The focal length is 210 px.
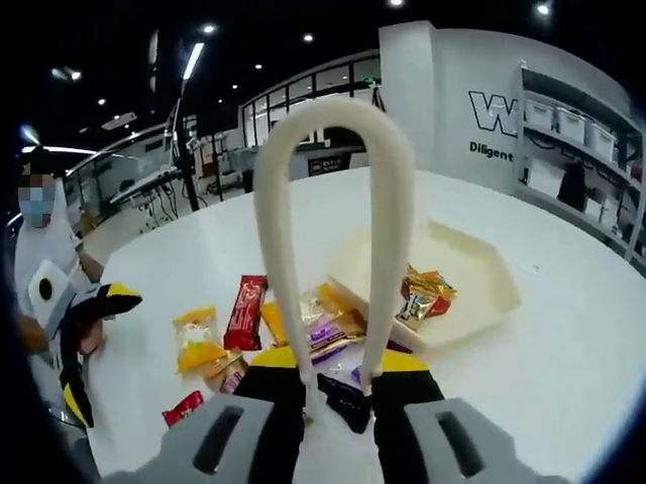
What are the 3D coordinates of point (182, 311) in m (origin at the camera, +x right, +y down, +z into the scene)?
(-0.178, 0.068, 0.195)

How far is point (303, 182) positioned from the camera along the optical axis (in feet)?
2.226

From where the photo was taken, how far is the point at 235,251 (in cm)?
30.6

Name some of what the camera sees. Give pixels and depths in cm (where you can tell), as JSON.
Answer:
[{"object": "black-wrapped snack", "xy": [345, 395], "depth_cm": 12.1}, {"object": "white table", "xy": [565, 343]}]

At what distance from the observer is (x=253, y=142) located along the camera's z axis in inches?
190.67

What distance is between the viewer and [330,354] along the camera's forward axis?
14.8cm

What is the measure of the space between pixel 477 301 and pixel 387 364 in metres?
0.164

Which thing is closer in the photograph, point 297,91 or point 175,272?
point 175,272

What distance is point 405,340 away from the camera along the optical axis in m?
0.146

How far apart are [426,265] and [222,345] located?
0.790ft

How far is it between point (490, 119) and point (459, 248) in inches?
94.70

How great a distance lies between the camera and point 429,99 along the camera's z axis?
1.669 m

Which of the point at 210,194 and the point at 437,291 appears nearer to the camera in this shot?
the point at 437,291

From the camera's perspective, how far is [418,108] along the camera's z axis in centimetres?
179.9

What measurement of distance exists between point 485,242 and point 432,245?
0.079 m

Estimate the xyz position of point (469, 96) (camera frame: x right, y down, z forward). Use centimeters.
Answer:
(148.7, -173.0, 150.5)

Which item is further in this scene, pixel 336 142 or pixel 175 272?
pixel 336 142

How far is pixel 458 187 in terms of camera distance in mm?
659
